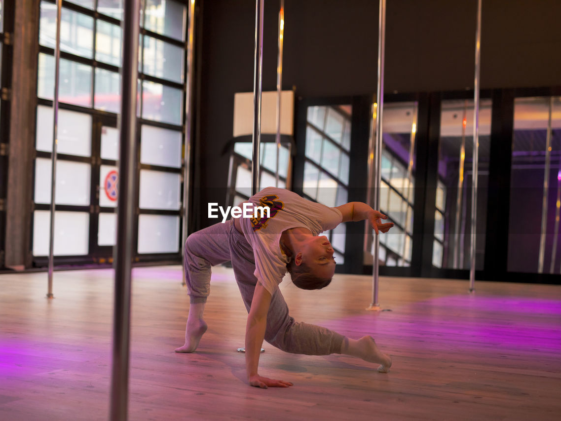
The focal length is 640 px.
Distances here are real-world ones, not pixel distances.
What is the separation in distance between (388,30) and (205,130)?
124 inches

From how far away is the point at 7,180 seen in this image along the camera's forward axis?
7340mm

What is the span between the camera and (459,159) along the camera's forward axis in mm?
7800

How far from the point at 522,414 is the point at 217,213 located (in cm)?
141

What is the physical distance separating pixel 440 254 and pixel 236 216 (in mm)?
5908

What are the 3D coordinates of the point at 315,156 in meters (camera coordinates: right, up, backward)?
(0.46, 0.72, -8.53)

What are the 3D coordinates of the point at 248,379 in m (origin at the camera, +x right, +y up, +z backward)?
(-0.10, -0.56, -2.11)

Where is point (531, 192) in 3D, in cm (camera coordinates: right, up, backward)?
(294, 21, -743)

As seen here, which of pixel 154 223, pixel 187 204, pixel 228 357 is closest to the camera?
pixel 228 357

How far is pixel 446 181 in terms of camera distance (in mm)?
7852

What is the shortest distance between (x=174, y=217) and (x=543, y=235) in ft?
17.1

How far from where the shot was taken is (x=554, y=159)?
24.1 ft

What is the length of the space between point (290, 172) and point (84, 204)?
8.98 feet

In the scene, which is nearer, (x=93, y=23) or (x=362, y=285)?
(x=362, y=285)

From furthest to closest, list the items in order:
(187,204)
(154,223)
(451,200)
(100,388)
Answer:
1. (154,223)
2. (451,200)
3. (187,204)
4. (100,388)

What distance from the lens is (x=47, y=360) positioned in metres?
2.46

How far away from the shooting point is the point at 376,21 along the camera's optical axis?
8.63m

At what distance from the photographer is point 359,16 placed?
874cm

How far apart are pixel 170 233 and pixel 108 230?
1.18 m

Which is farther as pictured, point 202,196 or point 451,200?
point 451,200

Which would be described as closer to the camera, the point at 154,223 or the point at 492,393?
the point at 492,393

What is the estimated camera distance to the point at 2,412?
174cm

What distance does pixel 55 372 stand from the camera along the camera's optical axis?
226cm
